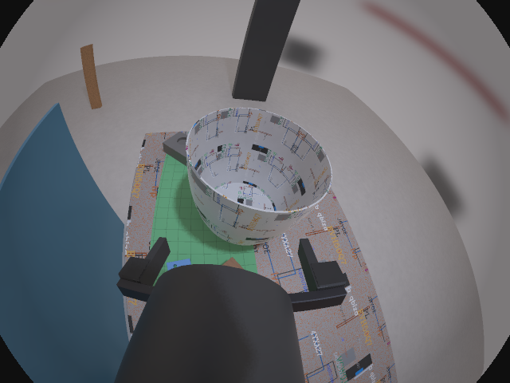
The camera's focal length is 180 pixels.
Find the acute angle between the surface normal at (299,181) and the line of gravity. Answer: 82 degrees
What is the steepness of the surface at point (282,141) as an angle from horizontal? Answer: 87 degrees
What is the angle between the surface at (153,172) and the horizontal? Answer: 0 degrees
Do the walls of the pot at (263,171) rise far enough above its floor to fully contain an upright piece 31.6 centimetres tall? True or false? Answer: false
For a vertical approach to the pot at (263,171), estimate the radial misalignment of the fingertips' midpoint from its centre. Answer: 17.2 centimetres
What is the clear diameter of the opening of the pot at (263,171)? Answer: 21.8 centimetres
